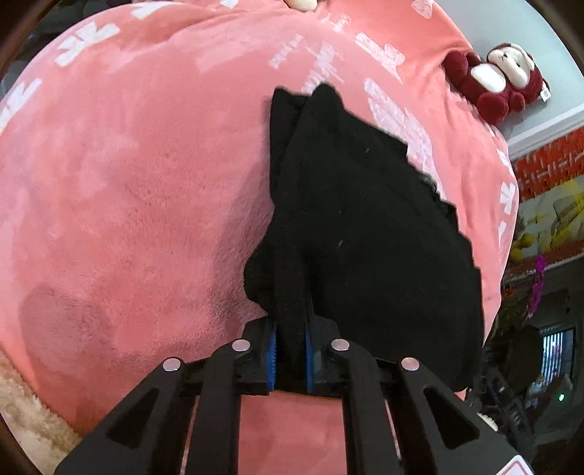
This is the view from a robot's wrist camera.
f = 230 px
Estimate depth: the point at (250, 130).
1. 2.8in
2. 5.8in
2
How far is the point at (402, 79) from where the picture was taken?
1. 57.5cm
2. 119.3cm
1
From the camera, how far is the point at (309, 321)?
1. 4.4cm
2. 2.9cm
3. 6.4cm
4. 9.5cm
4
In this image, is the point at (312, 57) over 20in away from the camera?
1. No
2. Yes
1
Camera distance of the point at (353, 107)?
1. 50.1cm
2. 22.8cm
2
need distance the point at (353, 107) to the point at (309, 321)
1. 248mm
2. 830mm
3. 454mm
1
